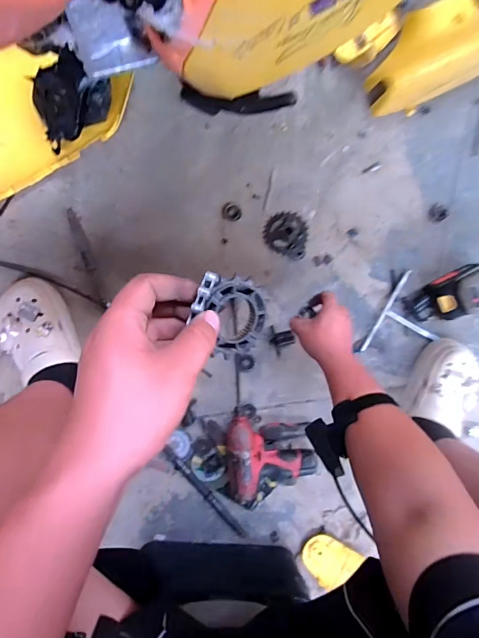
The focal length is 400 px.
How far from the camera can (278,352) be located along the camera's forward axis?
800mm

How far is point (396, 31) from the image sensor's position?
0.779m

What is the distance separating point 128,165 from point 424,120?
23.94 inches

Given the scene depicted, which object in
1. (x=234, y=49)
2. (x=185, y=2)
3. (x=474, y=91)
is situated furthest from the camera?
(x=474, y=91)

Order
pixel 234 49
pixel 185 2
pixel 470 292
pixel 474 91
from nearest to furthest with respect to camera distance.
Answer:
pixel 185 2, pixel 234 49, pixel 470 292, pixel 474 91

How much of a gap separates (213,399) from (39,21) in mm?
630

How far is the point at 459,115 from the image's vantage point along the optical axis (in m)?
0.821

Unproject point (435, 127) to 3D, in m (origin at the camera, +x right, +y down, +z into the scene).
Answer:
(0.402, -0.394, 0.820)

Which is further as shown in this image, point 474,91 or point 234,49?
point 474,91

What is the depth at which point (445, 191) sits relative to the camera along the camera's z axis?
0.817 metres

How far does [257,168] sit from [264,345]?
0.349m

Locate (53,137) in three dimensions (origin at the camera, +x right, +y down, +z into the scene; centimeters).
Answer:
(-32.4, -31.6, 67.6)

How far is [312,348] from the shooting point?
0.592 m

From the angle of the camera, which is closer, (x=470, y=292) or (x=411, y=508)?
(x=411, y=508)

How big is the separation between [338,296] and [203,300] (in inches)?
22.55

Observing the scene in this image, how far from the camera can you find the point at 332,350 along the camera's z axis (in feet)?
1.840

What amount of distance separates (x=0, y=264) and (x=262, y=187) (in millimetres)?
530

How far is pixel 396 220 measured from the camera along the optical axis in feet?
2.630

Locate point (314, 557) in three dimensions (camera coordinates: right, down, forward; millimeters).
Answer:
(153, 492, 829)

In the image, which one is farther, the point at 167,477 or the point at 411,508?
the point at 167,477

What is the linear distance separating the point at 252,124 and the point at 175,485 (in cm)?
73.4

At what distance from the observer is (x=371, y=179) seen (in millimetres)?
790

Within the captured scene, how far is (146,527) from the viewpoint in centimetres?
79.7
